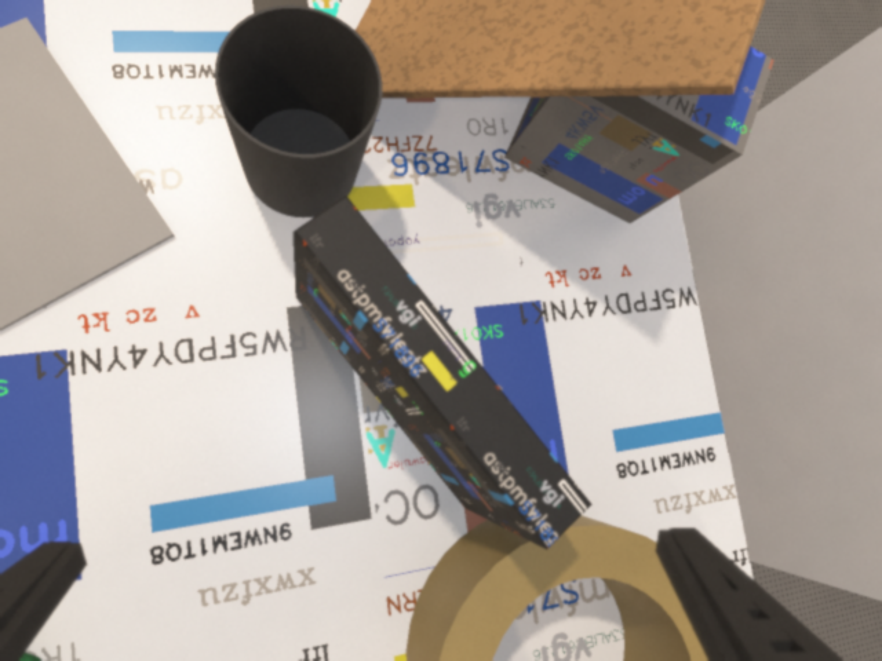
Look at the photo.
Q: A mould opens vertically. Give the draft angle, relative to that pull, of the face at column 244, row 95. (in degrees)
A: 2
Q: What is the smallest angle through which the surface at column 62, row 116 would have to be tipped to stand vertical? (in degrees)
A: 90
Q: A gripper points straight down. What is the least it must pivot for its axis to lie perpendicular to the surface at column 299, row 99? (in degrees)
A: 87
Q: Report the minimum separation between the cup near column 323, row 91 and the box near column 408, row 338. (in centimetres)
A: 2.2
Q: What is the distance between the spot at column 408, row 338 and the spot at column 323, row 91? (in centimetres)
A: 12.8
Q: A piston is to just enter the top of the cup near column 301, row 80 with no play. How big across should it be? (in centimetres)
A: 5.0
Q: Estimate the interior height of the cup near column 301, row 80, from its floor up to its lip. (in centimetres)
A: 6.1
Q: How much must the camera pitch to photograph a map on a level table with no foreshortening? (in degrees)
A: 16
